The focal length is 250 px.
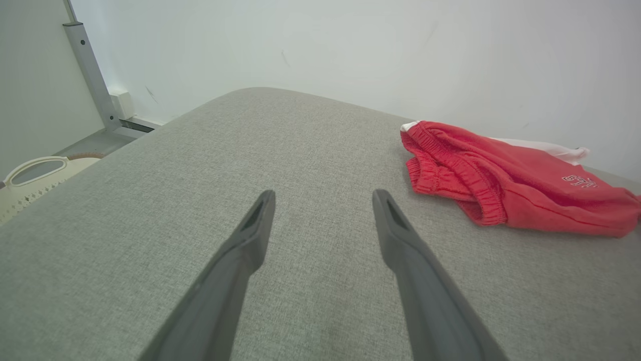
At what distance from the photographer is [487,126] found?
1.797ft

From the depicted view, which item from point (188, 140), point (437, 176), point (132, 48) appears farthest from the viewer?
point (132, 48)

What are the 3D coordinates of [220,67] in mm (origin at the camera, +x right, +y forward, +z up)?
(-272, 642, 333)

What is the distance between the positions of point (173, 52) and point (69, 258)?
0.684m

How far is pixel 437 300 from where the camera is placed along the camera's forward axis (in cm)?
6.0

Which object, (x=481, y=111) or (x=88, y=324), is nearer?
(x=88, y=324)

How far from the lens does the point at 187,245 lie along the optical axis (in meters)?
0.183

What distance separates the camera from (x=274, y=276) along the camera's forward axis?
17.3 centimetres

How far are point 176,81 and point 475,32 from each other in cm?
77.6

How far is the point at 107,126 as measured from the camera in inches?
28.94

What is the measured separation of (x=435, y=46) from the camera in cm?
49.4

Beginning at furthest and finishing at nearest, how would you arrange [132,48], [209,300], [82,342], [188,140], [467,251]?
[132,48] → [188,140] → [467,251] → [82,342] → [209,300]

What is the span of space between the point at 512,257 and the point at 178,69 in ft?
2.786

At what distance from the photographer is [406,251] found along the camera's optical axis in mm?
75

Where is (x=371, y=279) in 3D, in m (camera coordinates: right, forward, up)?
(0.038, 0.176, -0.066)

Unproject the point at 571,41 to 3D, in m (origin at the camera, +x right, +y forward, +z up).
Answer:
(0.478, 0.423, 0.284)

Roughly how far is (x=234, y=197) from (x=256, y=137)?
10.5cm

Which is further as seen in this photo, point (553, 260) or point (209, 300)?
point (553, 260)

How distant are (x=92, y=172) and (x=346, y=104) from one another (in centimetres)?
36.7

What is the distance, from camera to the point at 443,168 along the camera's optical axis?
0.783 ft

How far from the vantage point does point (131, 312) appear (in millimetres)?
149

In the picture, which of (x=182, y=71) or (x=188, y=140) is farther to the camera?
(x=182, y=71)

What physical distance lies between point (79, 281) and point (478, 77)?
0.683 m
